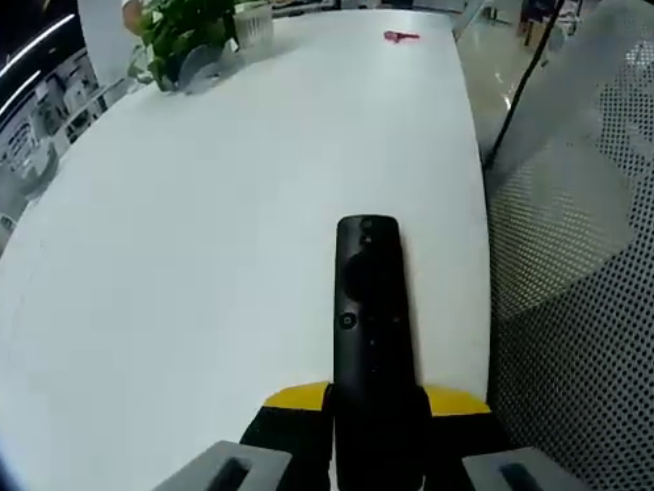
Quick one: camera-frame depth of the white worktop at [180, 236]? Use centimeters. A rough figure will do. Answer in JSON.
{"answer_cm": 21}
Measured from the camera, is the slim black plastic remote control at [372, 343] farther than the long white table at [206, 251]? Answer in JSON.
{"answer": false}
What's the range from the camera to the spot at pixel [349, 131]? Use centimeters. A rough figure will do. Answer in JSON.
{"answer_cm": 26}
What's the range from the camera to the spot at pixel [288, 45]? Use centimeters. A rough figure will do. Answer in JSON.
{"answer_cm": 56}
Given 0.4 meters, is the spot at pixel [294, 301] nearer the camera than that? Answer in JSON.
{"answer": true}
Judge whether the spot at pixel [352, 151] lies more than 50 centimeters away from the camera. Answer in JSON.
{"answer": false}
